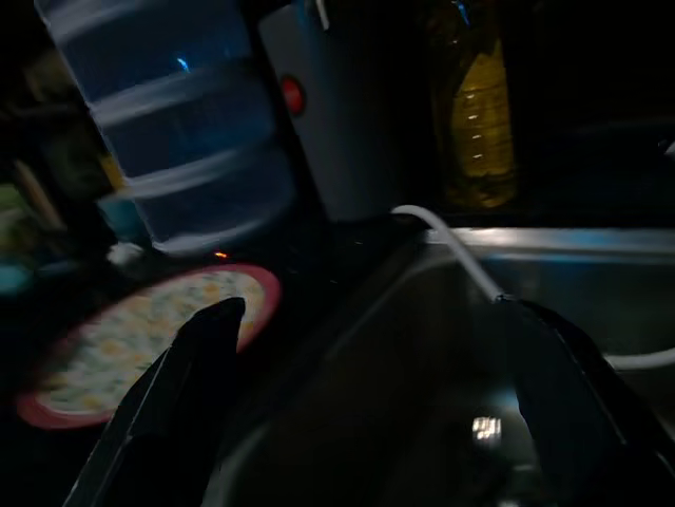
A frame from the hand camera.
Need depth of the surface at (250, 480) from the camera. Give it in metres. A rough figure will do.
0.26 metres.
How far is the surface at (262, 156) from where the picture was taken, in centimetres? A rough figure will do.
57 centimetres.
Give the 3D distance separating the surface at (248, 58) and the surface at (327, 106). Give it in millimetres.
174 millimetres.
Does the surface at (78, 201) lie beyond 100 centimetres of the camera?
No.
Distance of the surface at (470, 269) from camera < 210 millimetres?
No.
